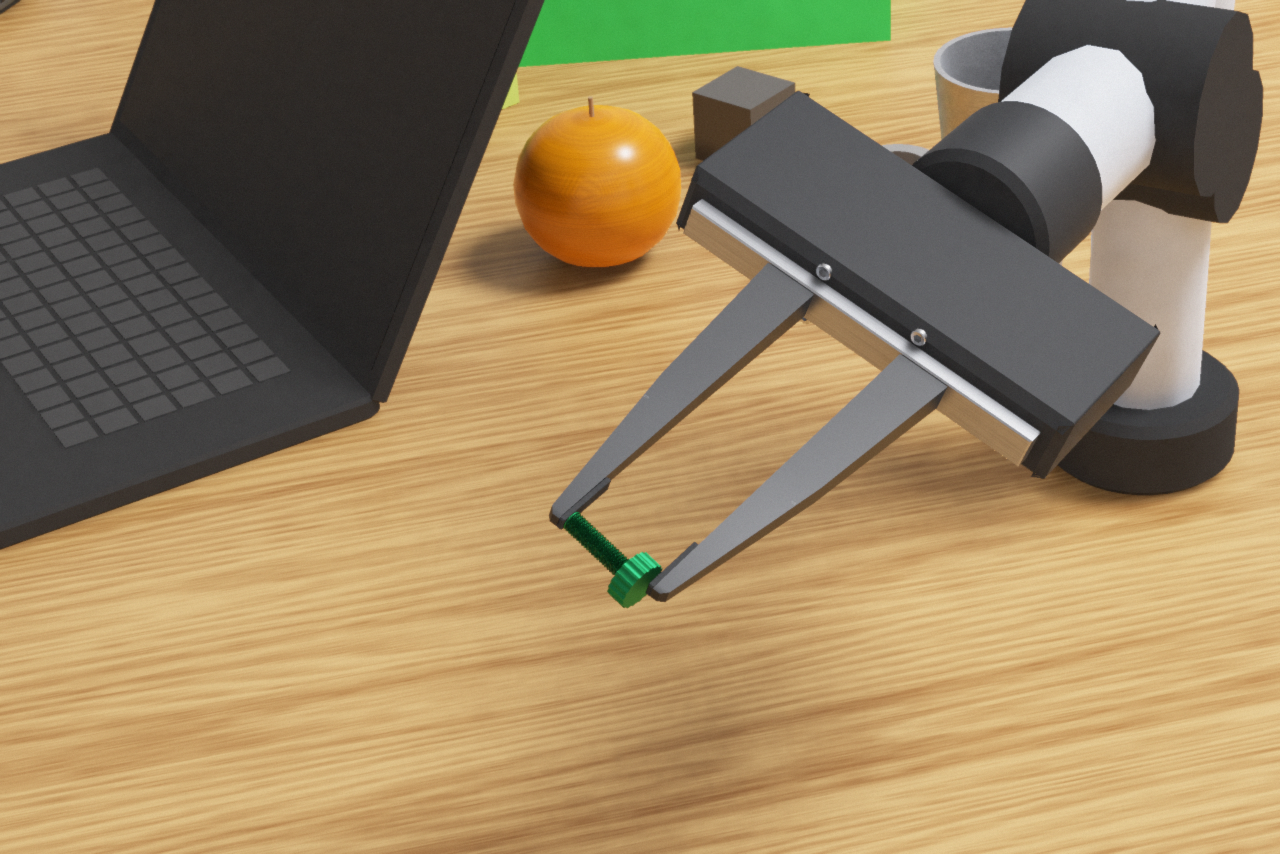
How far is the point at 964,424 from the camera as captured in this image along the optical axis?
0.697 meters

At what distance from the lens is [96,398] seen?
3.705 feet

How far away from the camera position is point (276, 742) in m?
0.933

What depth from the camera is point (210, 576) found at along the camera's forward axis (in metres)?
1.027

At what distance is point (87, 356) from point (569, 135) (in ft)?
0.841

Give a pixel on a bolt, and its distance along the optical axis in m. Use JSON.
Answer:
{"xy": [623, 569], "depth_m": 0.615}

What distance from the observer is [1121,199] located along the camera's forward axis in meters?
0.980

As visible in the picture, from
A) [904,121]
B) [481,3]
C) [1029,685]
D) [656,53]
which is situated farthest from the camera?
[656,53]

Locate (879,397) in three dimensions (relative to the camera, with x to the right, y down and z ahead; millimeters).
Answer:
(67, -8, 684)

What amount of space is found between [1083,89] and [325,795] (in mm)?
380

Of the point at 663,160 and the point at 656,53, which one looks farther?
the point at 656,53

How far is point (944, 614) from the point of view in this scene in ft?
3.197

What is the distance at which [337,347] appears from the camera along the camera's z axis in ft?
3.766

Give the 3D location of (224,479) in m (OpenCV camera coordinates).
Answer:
(-0.186, 0.024, 1.089)

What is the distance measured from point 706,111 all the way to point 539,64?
172 mm

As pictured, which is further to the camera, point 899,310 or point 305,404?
point 305,404

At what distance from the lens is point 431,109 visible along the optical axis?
1112mm

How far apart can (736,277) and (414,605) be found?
0.970 ft
